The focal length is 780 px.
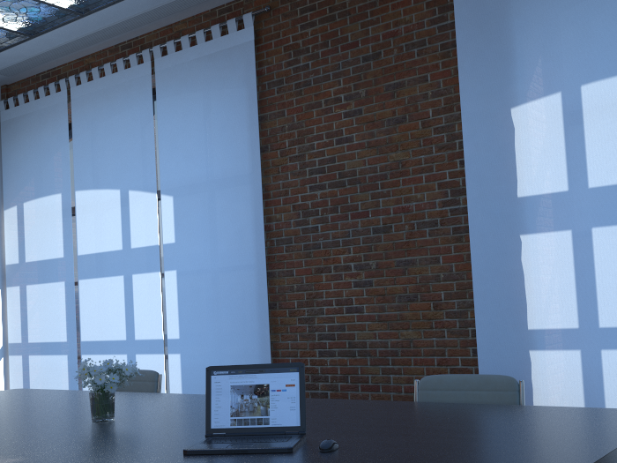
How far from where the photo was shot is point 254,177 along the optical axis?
655 cm

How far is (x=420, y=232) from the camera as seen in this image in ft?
18.6

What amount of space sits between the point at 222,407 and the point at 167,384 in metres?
5.10

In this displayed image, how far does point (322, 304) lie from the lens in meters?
6.17

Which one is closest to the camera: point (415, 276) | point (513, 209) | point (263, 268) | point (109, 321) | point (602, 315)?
point (602, 315)

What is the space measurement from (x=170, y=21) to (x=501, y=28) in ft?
10.9

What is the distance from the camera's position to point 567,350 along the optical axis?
4939 mm

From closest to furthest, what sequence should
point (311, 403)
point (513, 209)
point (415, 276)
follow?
point (311, 403)
point (513, 209)
point (415, 276)

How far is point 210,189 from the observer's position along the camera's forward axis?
6.85m

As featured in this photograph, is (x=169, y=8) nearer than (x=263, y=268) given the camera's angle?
No

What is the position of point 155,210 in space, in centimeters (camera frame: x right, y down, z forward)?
(-142, -20, 725)

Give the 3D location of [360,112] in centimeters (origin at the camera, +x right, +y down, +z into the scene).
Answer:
(40, -91, 604)

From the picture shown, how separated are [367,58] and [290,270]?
5.84 feet

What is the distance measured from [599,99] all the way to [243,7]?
127 inches

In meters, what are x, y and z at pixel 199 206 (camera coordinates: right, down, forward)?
(-0.96, -0.22, 6.92)

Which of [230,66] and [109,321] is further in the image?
[109,321]

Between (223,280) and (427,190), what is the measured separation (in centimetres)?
203

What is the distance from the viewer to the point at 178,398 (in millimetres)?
4488

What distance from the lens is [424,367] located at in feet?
18.4

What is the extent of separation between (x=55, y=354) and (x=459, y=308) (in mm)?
4593

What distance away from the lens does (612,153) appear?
483cm

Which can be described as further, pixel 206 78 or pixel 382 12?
pixel 206 78

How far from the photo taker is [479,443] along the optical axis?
2617 millimetres
